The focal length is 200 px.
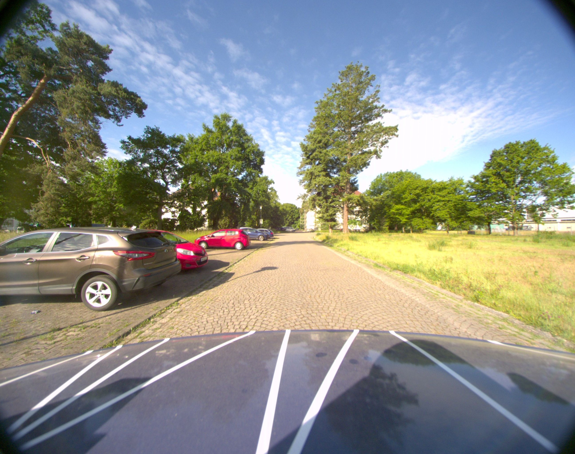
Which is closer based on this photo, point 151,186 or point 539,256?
point 539,256

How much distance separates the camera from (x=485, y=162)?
26.6 metres

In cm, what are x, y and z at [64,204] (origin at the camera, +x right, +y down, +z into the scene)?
(-2144, -241, 1929)

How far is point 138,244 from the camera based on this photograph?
438 cm

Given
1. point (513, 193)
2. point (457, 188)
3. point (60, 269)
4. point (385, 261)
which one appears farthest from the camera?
point (457, 188)

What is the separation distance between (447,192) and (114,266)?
1669 inches

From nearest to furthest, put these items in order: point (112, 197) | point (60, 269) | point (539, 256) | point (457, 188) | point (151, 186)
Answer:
point (60, 269)
point (539, 256)
point (151, 186)
point (457, 188)
point (112, 197)

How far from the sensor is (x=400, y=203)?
42675 millimetres

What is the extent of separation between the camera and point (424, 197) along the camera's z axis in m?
35.8

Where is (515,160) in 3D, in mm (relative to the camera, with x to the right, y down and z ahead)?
(25370, -7723, 22589)

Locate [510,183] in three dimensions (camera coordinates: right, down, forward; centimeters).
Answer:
(2438, -504, 2222)

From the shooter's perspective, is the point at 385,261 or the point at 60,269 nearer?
the point at 60,269

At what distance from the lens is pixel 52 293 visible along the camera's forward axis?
3638 mm

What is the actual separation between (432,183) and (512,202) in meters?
15.6

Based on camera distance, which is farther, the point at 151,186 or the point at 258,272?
the point at 151,186

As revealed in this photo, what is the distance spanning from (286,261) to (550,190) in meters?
29.0

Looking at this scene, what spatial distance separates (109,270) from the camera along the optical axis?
372 centimetres

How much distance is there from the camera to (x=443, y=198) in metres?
33.5

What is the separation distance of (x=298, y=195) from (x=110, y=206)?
4381 centimetres

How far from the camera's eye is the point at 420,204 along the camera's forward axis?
1418 inches

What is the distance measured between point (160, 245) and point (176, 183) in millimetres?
37950

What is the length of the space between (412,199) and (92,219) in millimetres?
70882

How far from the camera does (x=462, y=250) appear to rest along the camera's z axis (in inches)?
535
